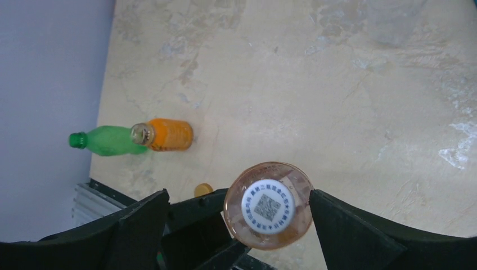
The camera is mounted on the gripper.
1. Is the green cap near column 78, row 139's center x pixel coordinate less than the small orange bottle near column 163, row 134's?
yes
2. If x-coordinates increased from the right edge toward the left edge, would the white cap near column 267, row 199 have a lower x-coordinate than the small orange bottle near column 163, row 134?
yes
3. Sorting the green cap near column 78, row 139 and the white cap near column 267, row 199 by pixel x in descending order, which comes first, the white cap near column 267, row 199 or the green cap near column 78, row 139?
the white cap
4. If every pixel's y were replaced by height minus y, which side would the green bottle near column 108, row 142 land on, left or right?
left
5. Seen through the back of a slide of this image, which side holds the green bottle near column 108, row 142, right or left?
right
